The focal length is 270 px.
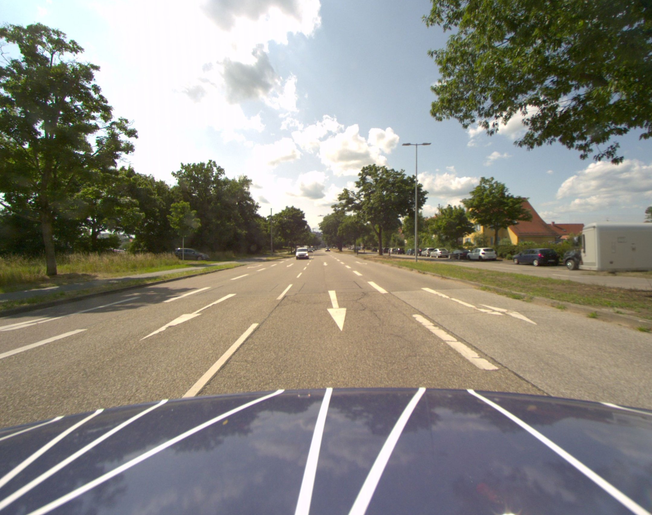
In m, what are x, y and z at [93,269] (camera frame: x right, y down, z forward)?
(-14.90, 0.75, 17.92)

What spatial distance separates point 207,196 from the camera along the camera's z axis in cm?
4295

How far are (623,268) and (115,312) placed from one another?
24.8 meters

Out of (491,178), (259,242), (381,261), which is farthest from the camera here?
(259,242)

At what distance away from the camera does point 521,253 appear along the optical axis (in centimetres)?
2457

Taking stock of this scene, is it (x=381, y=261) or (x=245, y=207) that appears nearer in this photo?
(x=381, y=261)

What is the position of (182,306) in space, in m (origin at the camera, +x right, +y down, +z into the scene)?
(-4.52, 1.54, 8.81)

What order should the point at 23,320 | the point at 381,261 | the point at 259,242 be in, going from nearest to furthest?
the point at 23,320 < the point at 381,261 < the point at 259,242

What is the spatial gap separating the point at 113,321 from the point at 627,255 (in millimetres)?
24273

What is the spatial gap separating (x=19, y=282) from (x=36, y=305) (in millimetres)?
6271

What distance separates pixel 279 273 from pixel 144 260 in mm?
11875

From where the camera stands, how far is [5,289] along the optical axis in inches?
464

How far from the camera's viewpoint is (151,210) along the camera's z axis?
1318 inches

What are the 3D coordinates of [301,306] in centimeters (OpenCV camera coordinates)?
(-73, 143, 818)

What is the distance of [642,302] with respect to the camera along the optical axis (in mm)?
6578

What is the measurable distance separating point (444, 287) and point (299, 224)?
57224mm

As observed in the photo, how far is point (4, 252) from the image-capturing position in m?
24.7

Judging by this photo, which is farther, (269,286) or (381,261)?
(381,261)

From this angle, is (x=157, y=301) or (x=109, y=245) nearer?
(x=157, y=301)

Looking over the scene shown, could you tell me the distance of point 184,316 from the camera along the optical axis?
7.39 m

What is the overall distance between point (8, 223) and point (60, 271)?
16.5 m

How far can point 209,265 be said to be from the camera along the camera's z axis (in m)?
28.8

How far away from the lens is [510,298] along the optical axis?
314 inches
